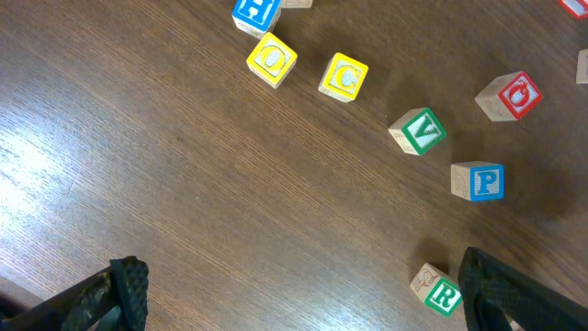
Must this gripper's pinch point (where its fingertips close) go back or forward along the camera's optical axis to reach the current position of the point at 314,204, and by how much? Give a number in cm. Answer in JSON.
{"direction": "forward", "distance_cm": 19.1}

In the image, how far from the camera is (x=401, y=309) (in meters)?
0.30

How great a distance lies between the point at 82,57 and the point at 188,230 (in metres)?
0.18

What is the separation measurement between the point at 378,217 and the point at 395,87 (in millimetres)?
124

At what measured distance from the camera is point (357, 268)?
0.968ft

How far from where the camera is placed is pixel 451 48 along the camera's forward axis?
27.5cm

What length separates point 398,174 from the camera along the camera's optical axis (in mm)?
286

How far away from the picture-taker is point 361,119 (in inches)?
10.96

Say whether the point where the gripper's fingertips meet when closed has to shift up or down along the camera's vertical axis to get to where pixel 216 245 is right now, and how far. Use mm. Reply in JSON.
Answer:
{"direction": "down", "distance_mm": 43}

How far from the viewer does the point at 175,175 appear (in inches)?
10.90

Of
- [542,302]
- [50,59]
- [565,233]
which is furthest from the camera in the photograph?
[565,233]

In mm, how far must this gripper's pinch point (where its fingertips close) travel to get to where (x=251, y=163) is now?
191

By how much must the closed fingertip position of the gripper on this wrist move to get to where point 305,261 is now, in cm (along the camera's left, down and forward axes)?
(-1.2, 5.9, 19.7)

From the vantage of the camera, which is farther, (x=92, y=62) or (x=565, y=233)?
(x=565, y=233)

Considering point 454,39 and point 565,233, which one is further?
point 565,233

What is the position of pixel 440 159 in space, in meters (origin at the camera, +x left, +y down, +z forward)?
(-0.141, -0.007, 0.286)

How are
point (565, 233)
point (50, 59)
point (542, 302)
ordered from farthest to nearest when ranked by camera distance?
point (565, 233), point (50, 59), point (542, 302)

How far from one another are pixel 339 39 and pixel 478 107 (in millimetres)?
147

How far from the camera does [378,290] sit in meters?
0.30

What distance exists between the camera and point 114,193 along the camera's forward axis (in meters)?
0.28

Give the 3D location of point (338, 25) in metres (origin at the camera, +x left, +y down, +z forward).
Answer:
(-0.040, -0.127, 0.268)

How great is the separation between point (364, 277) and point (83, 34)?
34.4 centimetres

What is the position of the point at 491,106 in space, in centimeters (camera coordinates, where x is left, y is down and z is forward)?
(-17.8, -5.4, 26.7)

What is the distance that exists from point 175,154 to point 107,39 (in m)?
0.12

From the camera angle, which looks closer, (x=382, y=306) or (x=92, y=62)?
(x=92, y=62)

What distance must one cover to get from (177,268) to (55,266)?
0.12 metres

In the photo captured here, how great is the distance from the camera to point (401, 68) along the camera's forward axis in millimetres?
275
